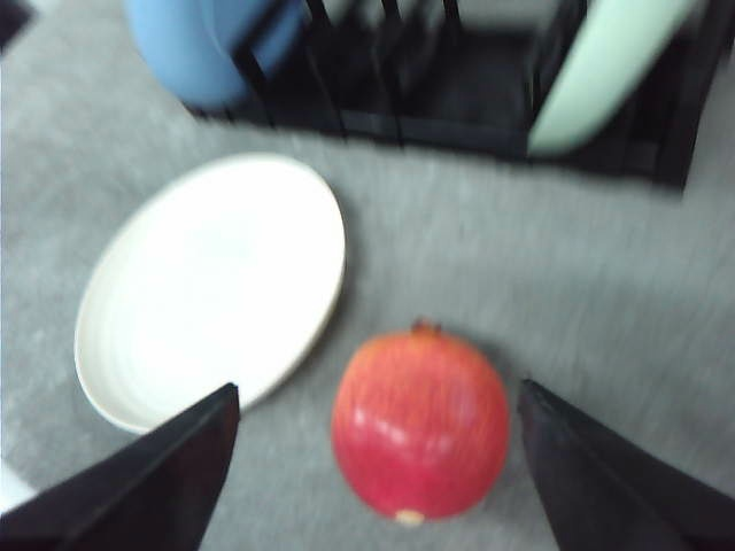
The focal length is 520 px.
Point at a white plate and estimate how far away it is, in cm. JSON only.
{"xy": [213, 292], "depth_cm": 36.4}
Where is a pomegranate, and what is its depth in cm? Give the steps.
Position in the image: (419, 413)
Edges: (390, 334), (450, 514)
Span in the image = sqrt((450 - 390)^2 + (514 - 334)^2) = 190 px
Actual span ≈ 7.4 cm
Depth = focal length * actual span / span in the image = 520 * 7.4 / 190 = 20.3 cm
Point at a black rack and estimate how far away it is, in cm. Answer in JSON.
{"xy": [407, 79], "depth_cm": 35.2}
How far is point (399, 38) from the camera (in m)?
0.32
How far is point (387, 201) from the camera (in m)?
0.35
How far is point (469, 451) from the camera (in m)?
0.20
